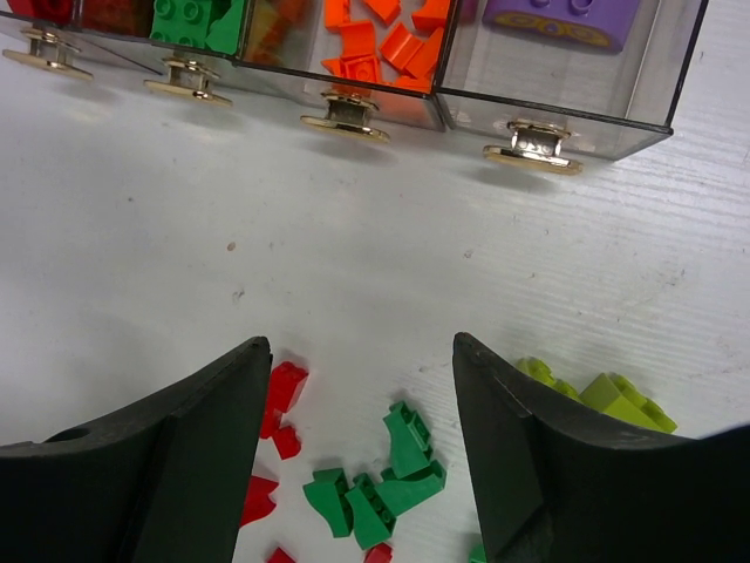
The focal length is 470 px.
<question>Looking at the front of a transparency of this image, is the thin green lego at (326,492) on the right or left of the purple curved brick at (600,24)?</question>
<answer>left</answer>
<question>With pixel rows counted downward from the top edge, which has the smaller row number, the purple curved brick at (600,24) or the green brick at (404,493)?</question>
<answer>the purple curved brick</answer>
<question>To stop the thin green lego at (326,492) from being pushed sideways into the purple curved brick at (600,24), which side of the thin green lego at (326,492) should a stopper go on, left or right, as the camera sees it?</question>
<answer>right</answer>
